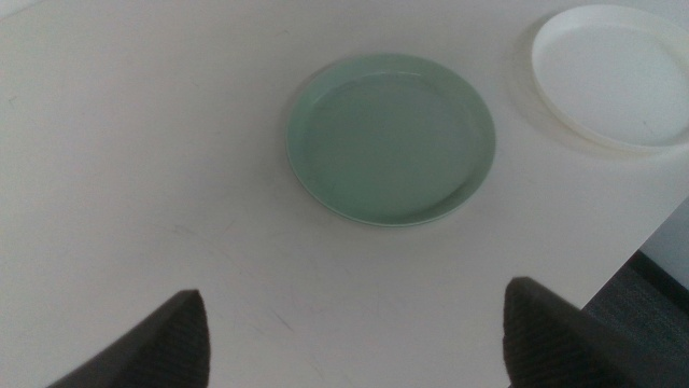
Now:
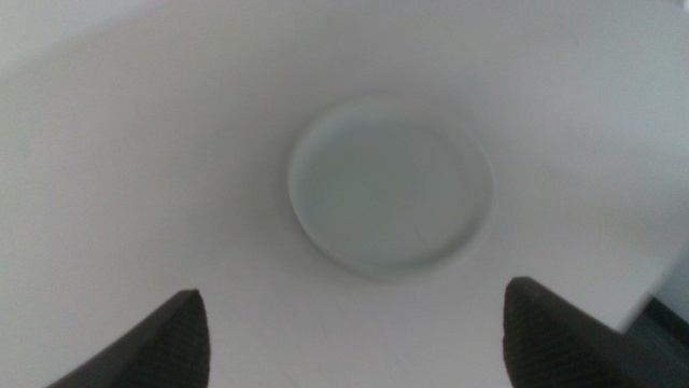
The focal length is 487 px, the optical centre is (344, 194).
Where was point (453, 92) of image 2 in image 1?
[453, 45]
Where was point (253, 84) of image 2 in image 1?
[247, 35]
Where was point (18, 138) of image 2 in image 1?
[8, 88]
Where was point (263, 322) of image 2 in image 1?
[257, 274]
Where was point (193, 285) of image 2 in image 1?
[188, 236]
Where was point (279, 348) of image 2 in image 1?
[273, 298]
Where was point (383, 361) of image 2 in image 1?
[376, 312]
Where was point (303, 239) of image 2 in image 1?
[297, 193]
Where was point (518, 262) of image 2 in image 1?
[512, 217]
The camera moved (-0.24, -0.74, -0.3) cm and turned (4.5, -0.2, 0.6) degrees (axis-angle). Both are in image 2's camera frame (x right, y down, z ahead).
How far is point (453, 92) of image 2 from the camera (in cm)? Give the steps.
Match in image 1: (453, 45)
Lens distortion: small
Corrected for the turn = (453, 45) rotated by (-4.5, 0.2, -0.6) degrees = (451, 85)
Parallax in y = 85 - 92 = -7 px, too small to triangulate
Depth by eye ~ 54.9 cm
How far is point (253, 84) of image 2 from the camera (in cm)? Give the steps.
Match in image 1: (247, 35)
Lens distortion: small
Corrected for the turn = (247, 35) rotated by (-4.5, 0.2, -0.6) degrees = (249, 77)
Parallax in y = 77 - 84 = -7 px, too small to triangulate
Depth by eye ~ 55.6 cm
